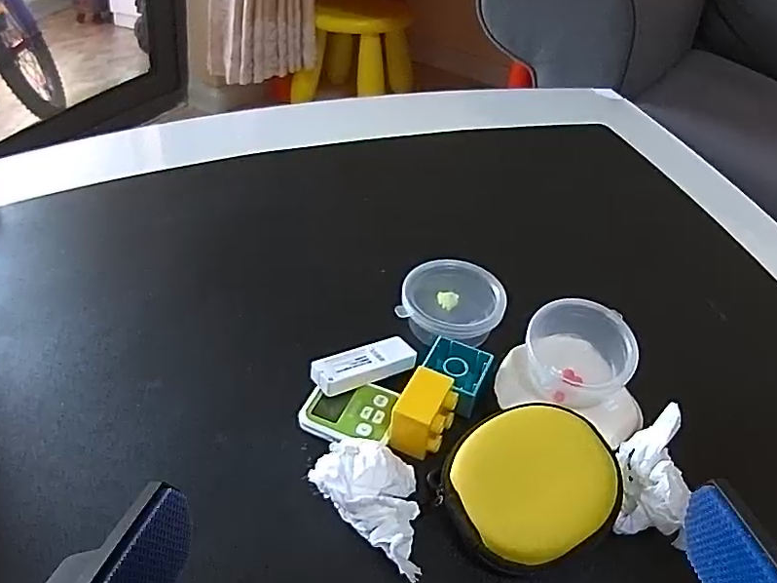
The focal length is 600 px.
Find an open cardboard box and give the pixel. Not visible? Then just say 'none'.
none
I'd like the distance from the camera to the yellow case. In centimetres, please. Not visible? Then just say 'none'.
24.7 cm.
Where in the image can you see the black table? Not visible? Then just say 'none'.
[141, 367]
